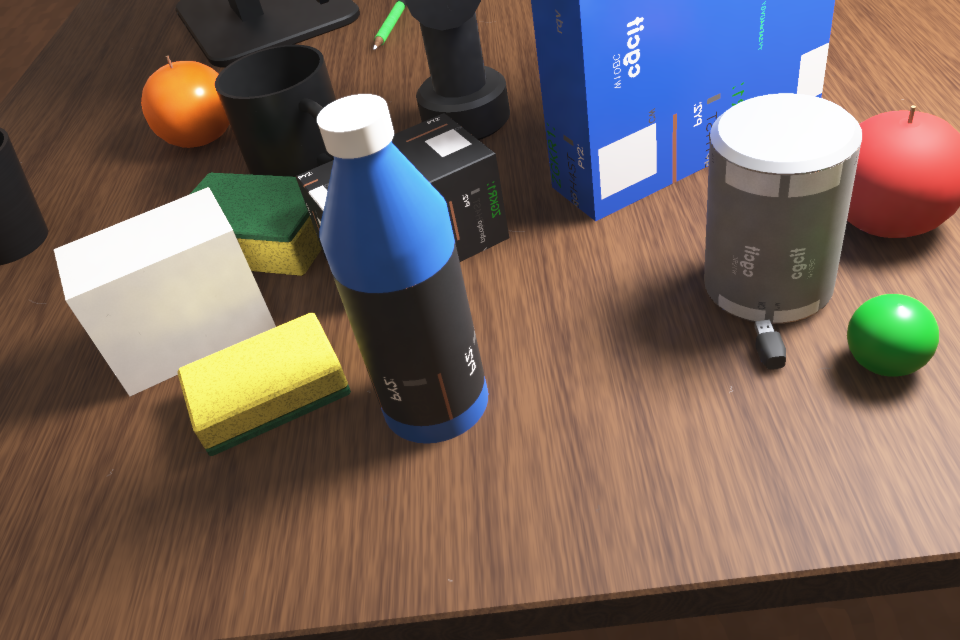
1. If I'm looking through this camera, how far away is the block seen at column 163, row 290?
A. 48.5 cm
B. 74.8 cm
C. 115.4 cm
A
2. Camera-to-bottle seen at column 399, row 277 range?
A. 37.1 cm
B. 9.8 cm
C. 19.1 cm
A
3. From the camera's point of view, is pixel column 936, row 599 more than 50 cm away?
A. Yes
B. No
A
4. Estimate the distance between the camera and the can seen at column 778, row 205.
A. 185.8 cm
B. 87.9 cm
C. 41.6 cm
C
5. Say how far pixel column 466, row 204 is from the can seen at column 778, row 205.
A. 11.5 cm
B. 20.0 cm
B
